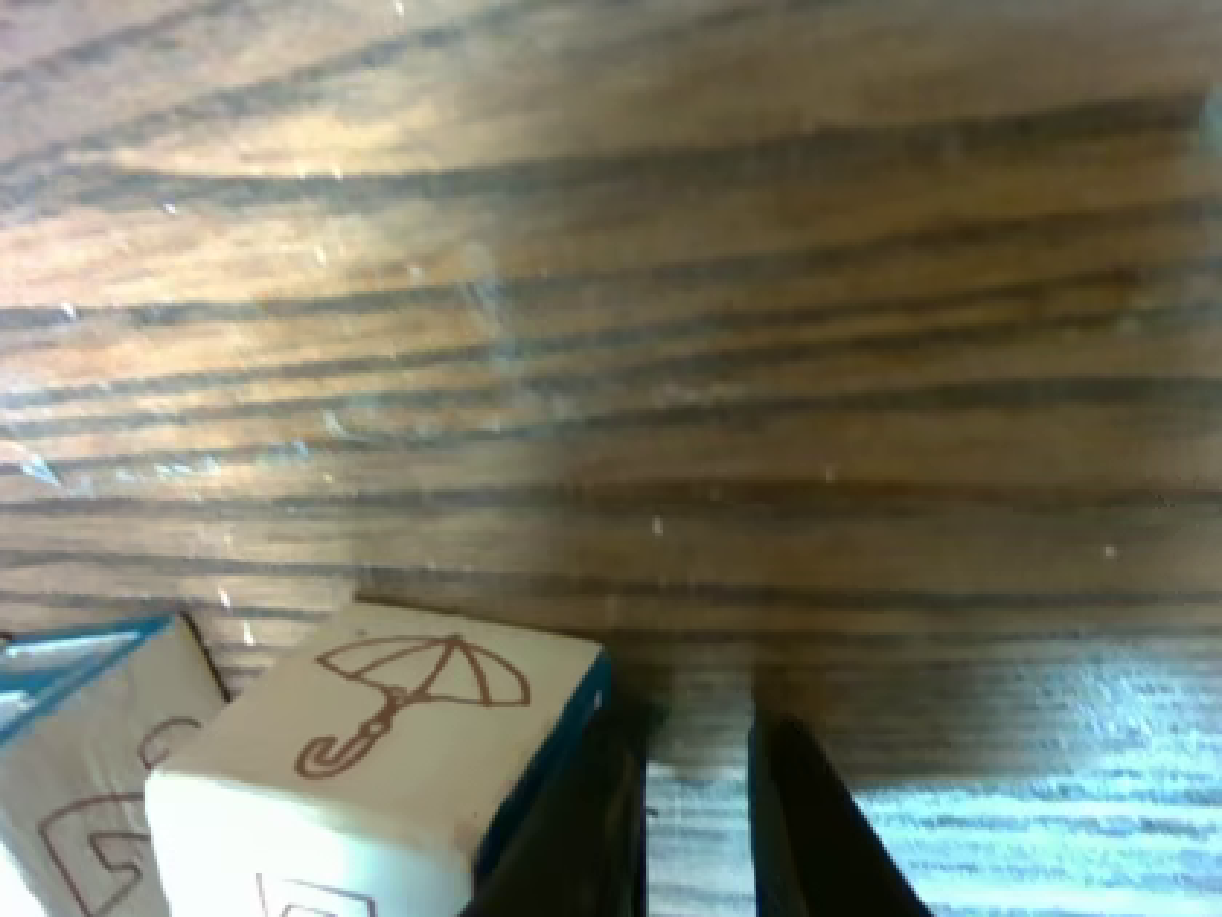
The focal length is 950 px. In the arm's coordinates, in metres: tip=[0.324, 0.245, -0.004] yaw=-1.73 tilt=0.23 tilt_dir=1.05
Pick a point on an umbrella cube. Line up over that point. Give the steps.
Umbrella cube: pixel (341, 799)
Going straight down, the gripper lands at: (732, 732)
Error right in the image ≈ -0.028 m
Error up in the image ≈ 0.009 m (as if seen from straight overhead; perspective puts the point's pixel below the landing spot)
Image right, in the arm's axes = (cos(yaw), sin(yaw)) = (cos(-1.73), sin(-1.73)) = (-0.159, -0.987)
Image up, in the arm's axes = (-sin(yaw), cos(yaw)) = (0.987, -0.159)
Move = error right × image right + error up × image up = -0.028 × (-0.159, -0.987) + 0.009 × (0.987, -0.159) = (0.013, 0.026) m
Target = tip + move = (0.324, 0.245) + (0.013, 0.026) = (0.337, 0.271) m
Distance to move = √(0.013² + 0.026²) = 0.029 m
Lined up to begin with (within 0.02 m)? 0.029 ≥ 0.02, so no
